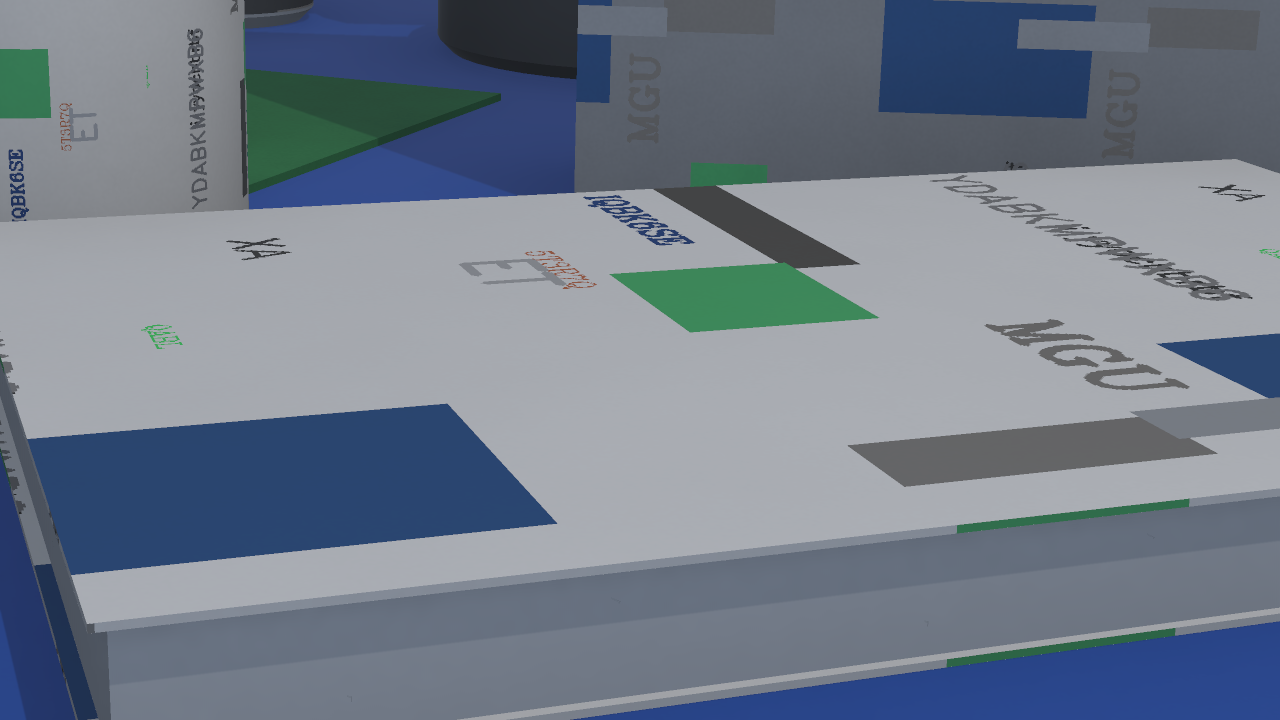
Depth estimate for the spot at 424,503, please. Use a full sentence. The spot at 424,503 sits 9.4 inches from the camera.
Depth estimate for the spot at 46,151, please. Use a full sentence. The spot at 46,151 sits 14.2 inches from the camera.
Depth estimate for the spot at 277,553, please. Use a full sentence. The spot at 277,553 sits 8.8 inches from the camera.
